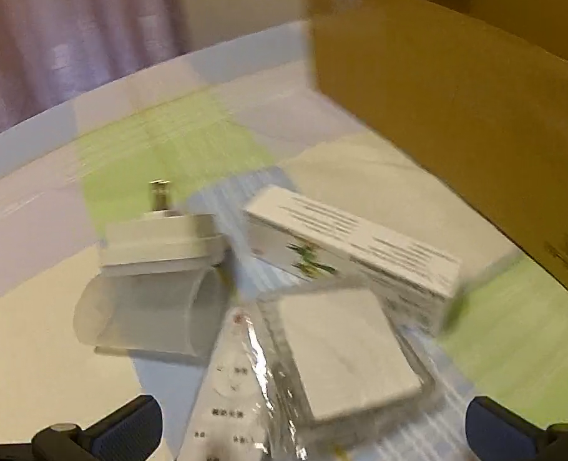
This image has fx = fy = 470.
range offset the point at x=120, y=152 behind the point at x=62, y=235: 7.2 cm
farther from camera (the point at x=190, y=61 vs the point at x=386, y=420): the point at x=190, y=61
depth offset the point at x=127, y=82 relative to the point at x=546, y=322: 26.9 cm
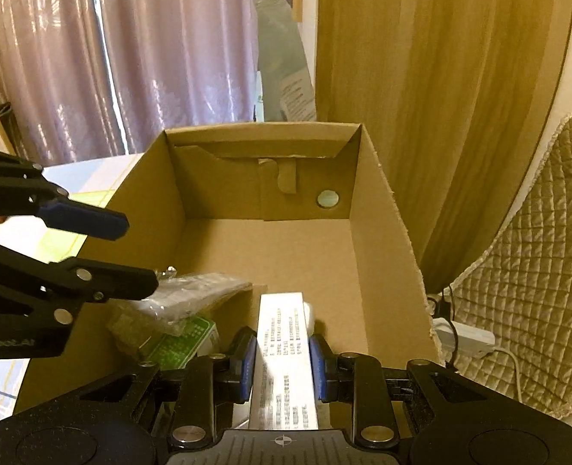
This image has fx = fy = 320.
range offset the point at x=38, y=371 behind the point at x=194, y=406: 6.3 cm
farther from camera (the point at x=182, y=267 vs the point at x=212, y=26): the point at x=212, y=26
depth offset the point at x=323, y=261 relative to the point at x=133, y=411: 29.1 cm
